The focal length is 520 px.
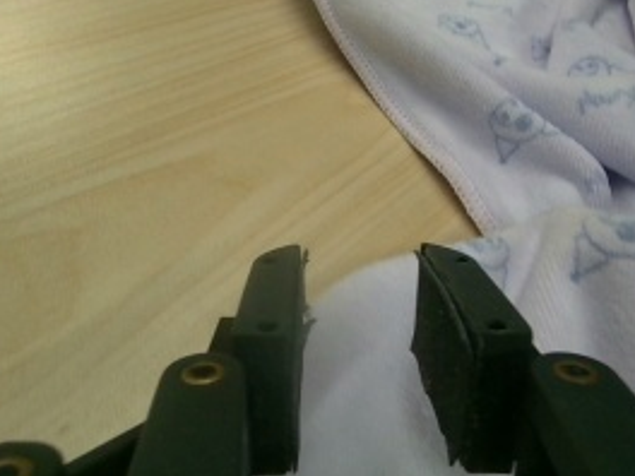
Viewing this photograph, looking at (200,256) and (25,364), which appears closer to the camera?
(25,364)

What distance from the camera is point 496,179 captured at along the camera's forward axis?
0.643 ft

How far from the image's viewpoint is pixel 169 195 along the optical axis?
0.156 meters

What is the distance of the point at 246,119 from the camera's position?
18.6 cm

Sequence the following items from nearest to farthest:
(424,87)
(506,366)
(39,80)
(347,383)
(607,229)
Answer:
(506,366) < (347,383) < (607,229) < (39,80) < (424,87)

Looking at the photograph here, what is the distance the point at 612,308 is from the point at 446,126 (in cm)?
10.4

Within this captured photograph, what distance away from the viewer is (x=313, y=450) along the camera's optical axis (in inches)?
3.81

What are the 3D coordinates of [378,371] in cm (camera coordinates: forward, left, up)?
(11.0, -1.3, -2.8)

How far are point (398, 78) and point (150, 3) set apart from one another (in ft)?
0.339

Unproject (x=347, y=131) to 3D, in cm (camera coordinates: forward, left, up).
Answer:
(19.8, -1.1, 4.0)

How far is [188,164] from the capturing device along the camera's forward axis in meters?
0.166

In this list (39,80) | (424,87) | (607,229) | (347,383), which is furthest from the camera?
(424,87)

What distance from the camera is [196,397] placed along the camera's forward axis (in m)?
0.064

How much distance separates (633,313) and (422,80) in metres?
0.122

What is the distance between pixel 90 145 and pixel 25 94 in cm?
2.8

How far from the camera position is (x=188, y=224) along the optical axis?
152mm

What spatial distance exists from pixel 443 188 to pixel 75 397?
0.140 m

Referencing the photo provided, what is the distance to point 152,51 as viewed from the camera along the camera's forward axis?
19.2 centimetres

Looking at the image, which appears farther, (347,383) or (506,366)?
(347,383)

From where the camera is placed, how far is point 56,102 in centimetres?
16.5

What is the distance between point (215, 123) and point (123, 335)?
8.3 centimetres

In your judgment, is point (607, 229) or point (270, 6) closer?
point (607, 229)

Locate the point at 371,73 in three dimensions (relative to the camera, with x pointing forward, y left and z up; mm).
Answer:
(215, -22, 67)
